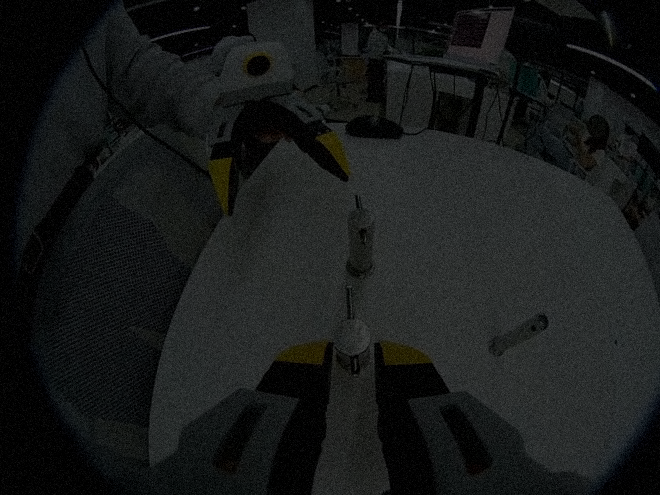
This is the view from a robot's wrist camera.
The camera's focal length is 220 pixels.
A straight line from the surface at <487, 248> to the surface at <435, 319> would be 11.2 centimetres long.
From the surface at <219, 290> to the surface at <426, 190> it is 27.6 centimetres.
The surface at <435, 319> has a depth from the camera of 16.6 centimetres.
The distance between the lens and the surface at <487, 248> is 20.7 centimetres.
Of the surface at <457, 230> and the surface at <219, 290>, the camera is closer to the surface at <219, 290>.
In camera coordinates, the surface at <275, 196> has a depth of 27.4 centimetres.
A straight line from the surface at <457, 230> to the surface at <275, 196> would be 23.0 centimetres long.
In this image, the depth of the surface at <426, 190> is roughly 26.9 centimetres.
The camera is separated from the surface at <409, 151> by 33.8 centimetres.
